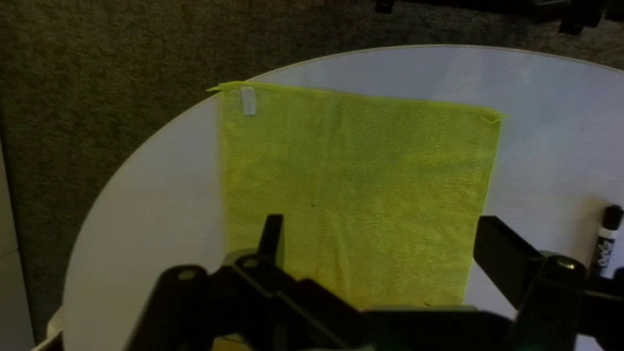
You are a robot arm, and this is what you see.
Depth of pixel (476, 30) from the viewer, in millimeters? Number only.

1032

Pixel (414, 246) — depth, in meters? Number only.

0.505

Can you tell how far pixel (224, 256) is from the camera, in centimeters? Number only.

59.7

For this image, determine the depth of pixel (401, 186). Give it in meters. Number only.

0.480

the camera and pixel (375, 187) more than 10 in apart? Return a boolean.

true

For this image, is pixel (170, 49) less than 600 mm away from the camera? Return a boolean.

false

